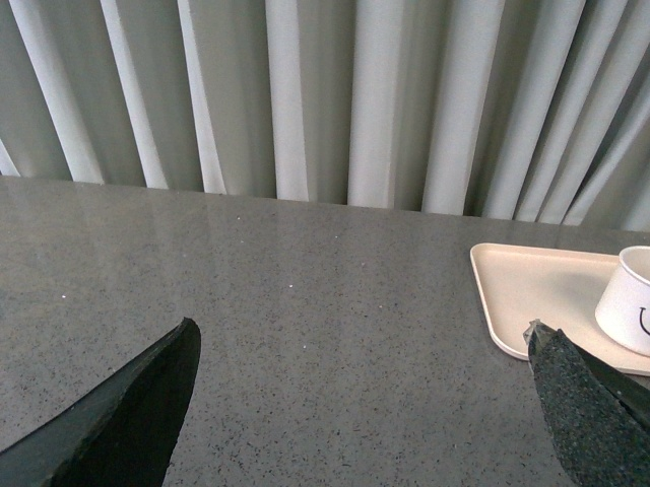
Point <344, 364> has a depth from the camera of 0.398 m.
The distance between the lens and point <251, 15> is 0.592 m.
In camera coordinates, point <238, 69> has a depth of 0.630 m.
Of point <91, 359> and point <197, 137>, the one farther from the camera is point <197, 137>.
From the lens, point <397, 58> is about 0.561 m away.
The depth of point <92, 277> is 0.517 m.
